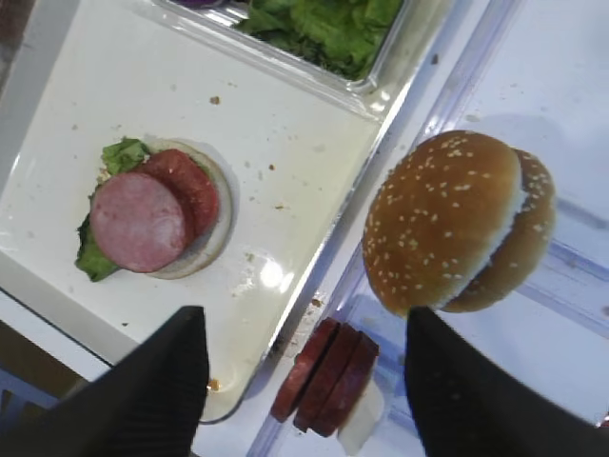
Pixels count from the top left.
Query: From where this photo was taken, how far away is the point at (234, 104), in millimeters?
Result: 310 mm.
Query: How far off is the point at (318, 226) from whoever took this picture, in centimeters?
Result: 29.9 cm.
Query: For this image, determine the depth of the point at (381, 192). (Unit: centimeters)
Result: 23.1 cm.
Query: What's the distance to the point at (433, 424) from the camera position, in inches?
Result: 3.9 in.
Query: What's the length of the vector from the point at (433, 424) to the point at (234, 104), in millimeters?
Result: 253 mm.
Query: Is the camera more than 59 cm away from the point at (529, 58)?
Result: No.
